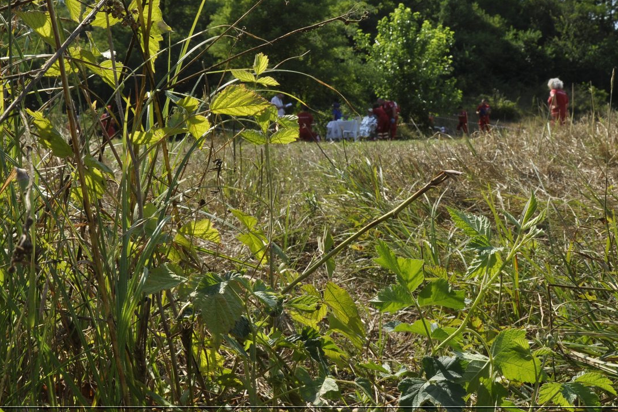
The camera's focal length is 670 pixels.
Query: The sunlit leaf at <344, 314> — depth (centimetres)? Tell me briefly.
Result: Roughly 66.1 centimeters.
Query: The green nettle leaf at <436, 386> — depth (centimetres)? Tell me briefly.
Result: Roughly 63.7 centimeters.
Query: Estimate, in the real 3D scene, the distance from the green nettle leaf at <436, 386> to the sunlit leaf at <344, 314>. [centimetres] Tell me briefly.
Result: Just about 10.9 centimeters.
